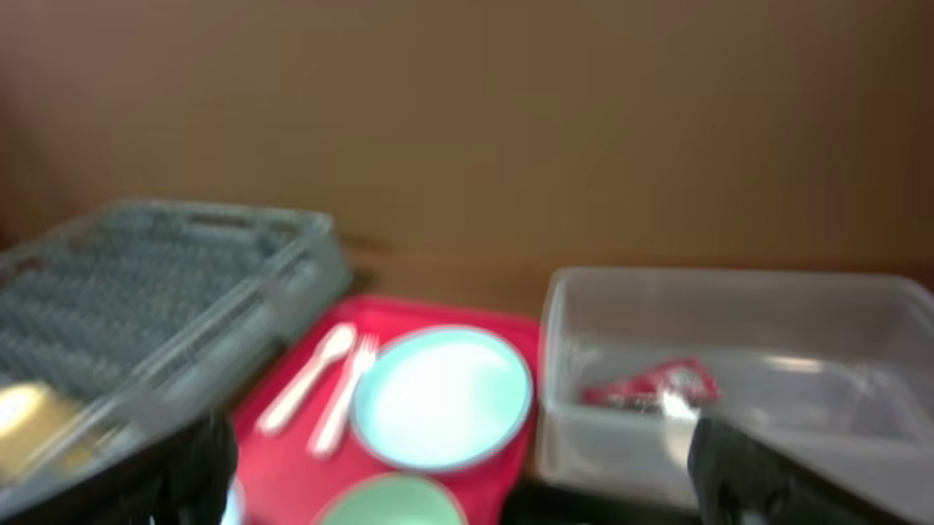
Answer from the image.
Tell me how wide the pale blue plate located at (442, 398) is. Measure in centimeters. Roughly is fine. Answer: around 18 centimeters
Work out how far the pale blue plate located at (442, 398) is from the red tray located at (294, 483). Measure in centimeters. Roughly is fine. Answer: around 16 centimeters
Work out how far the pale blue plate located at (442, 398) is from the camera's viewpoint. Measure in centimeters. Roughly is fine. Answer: around 49 centimeters
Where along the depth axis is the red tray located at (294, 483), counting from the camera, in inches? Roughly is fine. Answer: around 17 inches
